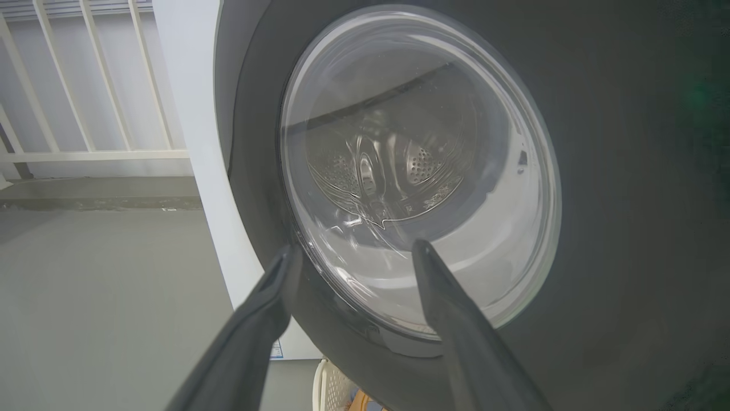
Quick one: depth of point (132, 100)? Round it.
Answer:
About 1.05m
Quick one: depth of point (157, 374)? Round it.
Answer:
About 0.55m
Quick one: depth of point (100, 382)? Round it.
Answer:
About 0.53m
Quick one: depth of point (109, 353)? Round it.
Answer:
About 0.59m
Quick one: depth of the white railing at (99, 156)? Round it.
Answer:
About 1.12m
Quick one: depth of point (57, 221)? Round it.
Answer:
About 1.04m
